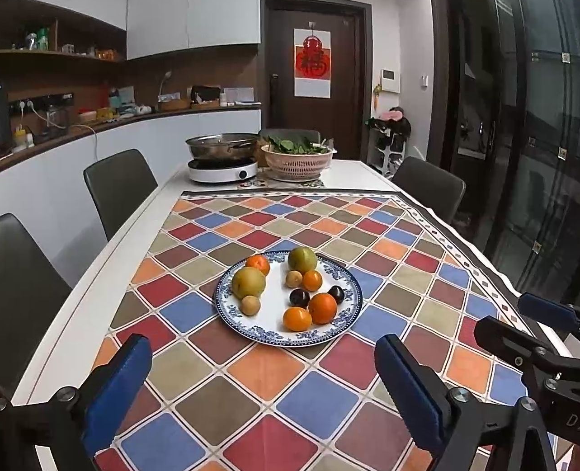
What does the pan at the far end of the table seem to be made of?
Shiny metal

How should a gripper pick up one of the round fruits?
Gently, around its sides, without squeezing hard

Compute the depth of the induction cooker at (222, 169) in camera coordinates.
approx. 85.4 cm

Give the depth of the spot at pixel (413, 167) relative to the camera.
approx. 98.6 cm

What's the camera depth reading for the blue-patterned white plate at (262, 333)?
approx. 32.9 cm

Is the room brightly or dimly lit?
Brightly lit

